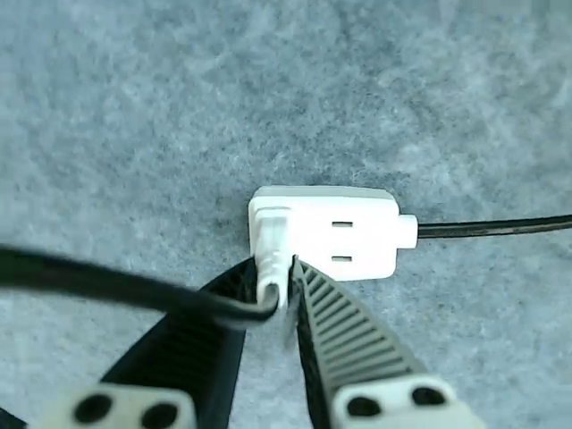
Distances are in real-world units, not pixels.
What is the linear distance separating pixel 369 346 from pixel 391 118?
0.211 feet

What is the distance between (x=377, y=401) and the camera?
75 millimetres

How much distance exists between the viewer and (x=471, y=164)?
120 millimetres

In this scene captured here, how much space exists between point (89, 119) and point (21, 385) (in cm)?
15.0

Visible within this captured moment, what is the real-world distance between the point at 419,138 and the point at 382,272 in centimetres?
4.5

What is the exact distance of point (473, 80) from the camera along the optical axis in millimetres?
110

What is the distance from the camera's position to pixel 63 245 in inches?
6.14

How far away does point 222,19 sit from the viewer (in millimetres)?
112

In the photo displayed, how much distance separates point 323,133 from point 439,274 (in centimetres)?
6.3

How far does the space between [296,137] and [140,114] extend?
0.164 feet

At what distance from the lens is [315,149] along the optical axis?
0.410 feet

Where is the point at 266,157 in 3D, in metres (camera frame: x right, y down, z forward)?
(-0.006, -0.018, 0.128)

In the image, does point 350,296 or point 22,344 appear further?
point 22,344

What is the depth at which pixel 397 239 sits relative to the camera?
0.130 metres

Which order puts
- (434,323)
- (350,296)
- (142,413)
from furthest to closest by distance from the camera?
(434,323)
(350,296)
(142,413)

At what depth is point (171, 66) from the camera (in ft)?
0.395

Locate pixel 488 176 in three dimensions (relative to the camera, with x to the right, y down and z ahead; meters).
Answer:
(0.060, -0.012, 0.121)

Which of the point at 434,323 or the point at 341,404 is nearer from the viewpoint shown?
the point at 341,404

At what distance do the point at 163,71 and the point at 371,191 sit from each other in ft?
0.240

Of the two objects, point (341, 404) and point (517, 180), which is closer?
point (341, 404)

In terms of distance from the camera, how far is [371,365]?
0.086m

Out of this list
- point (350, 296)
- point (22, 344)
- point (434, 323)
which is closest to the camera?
point (350, 296)

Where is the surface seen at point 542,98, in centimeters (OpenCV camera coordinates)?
(6.9, -3.2, 11.0)
